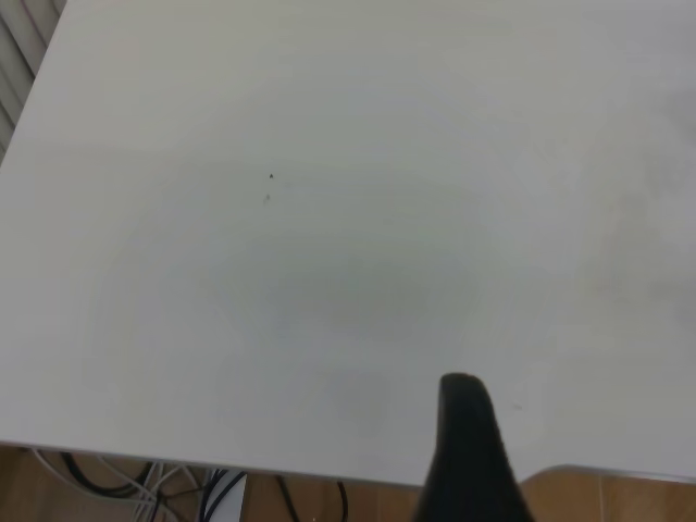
The camera sees point [239, 236] at a depth of 0.530 meters.
The depth of point [88, 430] is 0.464 meters.
Looking through the camera, point [151, 199] is about 0.543 meters away.
Of point [92, 32] and point [194, 240], the one in front from the camera's view is point [194, 240].
